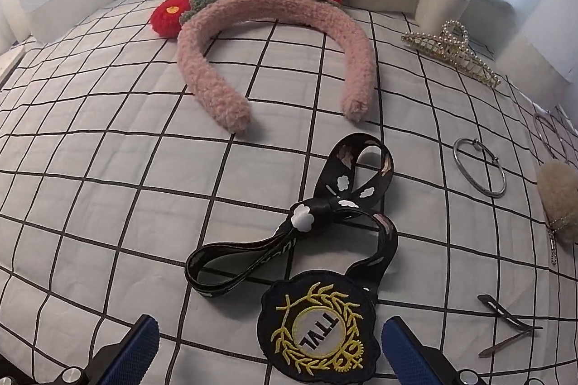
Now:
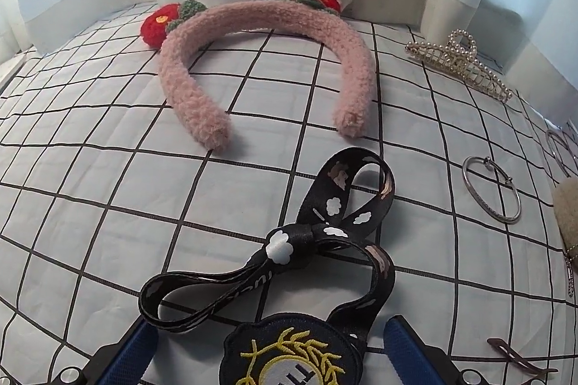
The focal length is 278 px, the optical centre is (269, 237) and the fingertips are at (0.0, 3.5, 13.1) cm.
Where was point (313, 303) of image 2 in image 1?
[332, 262]
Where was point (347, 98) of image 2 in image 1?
[353, 87]
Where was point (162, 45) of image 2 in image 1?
[179, 36]
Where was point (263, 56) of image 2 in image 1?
[272, 45]
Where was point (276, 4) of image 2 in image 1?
out of view
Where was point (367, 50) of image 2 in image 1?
[368, 42]
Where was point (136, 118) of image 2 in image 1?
[157, 104]
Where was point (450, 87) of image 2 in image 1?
[443, 74]
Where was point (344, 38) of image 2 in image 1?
[346, 30]
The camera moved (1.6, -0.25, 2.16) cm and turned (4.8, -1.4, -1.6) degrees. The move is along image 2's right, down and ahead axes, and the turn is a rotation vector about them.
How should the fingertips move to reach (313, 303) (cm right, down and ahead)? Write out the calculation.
In image 1: (332, 262)
Lens distortion: small
Without the rotation = (332, 262) rotated by (-4.8, 1.4, 1.6) degrees = (339, 288)
Disparity in x = 339 - 313 = 26 px
Pixels from centre = 339 - 269 = 70 px
Depth = (focal length · move right - pixels from centre · move ahead) / disparity = (278 · 1.6 - 70 · 2.16) / 26 = (444.8 - 151.2) / 26 = 293.6 / 26 = 11.3 cm
Right of the camera = (x - centre x) · depth / focal length = (313 - 269) · 11.3 / 278 = 1.8 cm
Down from the camera = (y - centre y) · depth / focal length = (303 - 237) · 11.3 / 278 = 2.7 cm
From the fingertips = (right, down, depth) - fingertips = (1.8, 2.7, 11.3) - (0.0, 3.5, 13.1) = (1.8, -0.8, -1.8) cm
Between the fingers? maybe
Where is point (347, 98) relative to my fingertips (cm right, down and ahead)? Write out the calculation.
In image 1: (353, 87)
Lens distortion: too large to triangulate
Depth ≈ 14.0 cm
Right of the camera ≈ 4.4 cm
Down from the camera ≈ -8.0 cm
From the fingertips = (right, down, depth) - fingertips = (4.4, -8.0, 14.0) - (0.0, 3.5, 13.1) = (4.4, -11.5, 0.9) cm
Between the fingers? no
